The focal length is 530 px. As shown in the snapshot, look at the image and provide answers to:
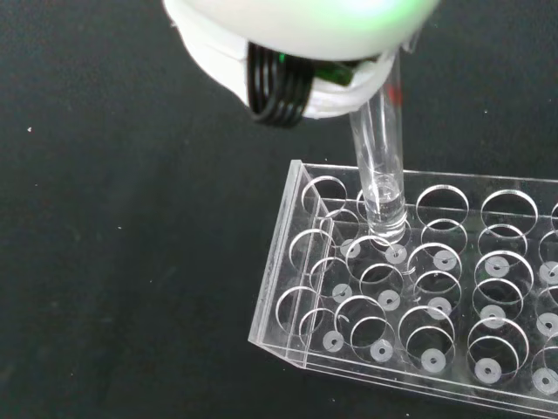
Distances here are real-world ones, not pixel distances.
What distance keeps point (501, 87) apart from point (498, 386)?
0.156 m

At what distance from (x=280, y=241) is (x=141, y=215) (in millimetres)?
134

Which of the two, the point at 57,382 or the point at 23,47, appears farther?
the point at 23,47

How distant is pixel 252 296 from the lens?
0.928 feet

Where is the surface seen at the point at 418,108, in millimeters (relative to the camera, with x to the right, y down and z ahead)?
(77, -57, 300)

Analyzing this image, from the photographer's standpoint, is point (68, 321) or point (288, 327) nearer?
point (288, 327)

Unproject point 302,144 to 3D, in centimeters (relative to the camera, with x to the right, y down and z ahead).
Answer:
(1.3, -3.9, 31.2)

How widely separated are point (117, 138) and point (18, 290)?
112 mm

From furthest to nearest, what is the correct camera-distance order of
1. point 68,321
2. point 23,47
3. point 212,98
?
1. point 23,47
2. point 212,98
3. point 68,321

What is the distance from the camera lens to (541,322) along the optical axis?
0.774 feet

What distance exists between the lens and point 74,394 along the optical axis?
28.9cm

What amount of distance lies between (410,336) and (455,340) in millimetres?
20

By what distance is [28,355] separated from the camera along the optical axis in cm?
30.6

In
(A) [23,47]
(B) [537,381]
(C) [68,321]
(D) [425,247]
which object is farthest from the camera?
(A) [23,47]

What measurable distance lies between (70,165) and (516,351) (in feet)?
0.938

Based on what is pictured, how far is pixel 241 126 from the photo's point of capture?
32.9 cm

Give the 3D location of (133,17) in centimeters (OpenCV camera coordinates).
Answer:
(-10.9, -14.2, 39.5)

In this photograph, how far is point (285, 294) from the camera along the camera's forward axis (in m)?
0.222

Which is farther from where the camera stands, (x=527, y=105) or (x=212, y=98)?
(x=212, y=98)

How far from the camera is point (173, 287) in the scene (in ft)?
0.978

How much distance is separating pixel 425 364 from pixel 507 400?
3.6 centimetres

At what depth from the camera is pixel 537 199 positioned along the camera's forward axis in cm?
22.3

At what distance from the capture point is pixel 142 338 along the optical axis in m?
0.291
